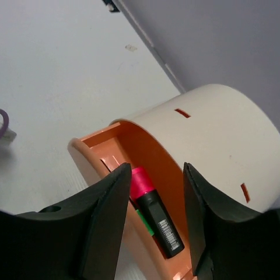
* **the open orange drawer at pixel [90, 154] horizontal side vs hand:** left
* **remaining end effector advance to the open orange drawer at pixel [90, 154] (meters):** 0.046
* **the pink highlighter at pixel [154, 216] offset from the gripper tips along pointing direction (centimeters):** 1.4
